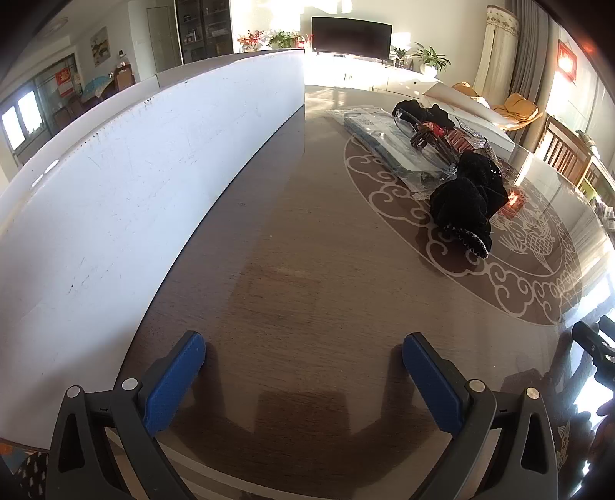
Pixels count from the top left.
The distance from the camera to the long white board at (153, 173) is 10.2 centimeters.
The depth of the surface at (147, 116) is 8.1 centimeters.
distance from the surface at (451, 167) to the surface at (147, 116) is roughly 24.0 centimeters
